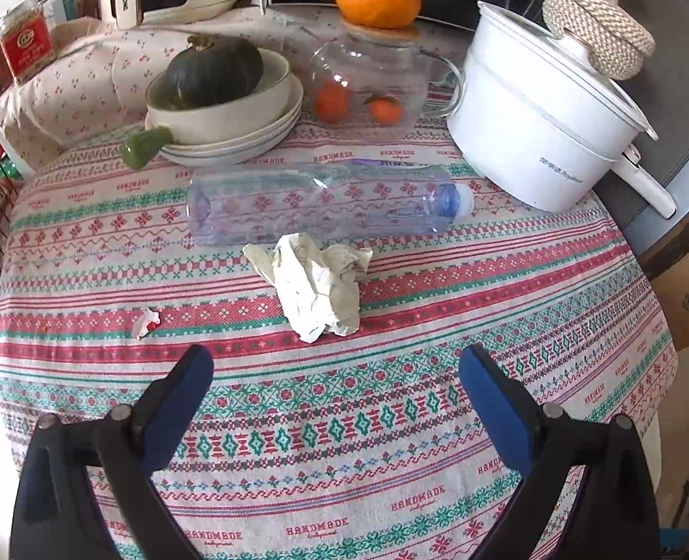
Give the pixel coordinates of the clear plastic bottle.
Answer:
(329,201)

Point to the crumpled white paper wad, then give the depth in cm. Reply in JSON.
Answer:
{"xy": [316, 287], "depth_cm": 17.9}

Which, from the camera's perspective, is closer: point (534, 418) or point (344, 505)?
point (534, 418)

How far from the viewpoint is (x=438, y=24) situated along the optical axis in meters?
0.294

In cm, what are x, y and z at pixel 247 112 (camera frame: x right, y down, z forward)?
(-8.1, -14.0, 21.6)

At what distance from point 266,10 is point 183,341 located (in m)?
0.416

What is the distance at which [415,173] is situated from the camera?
220 millimetres

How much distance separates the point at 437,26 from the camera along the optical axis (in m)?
0.306

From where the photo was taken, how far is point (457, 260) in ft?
0.846

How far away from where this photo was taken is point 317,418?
18.5 centimetres

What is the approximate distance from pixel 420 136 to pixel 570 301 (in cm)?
25.8

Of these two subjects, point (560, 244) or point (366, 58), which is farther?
point (560, 244)

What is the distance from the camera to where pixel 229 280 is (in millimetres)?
218

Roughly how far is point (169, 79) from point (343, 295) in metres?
0.255

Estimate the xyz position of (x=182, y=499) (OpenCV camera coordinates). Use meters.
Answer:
(-0.106, 0.149, 0.140)

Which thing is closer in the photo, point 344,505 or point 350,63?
point 344,505

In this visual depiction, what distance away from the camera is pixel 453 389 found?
8.16 inches

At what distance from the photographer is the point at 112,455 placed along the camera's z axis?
46 mm

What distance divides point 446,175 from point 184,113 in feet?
0.733
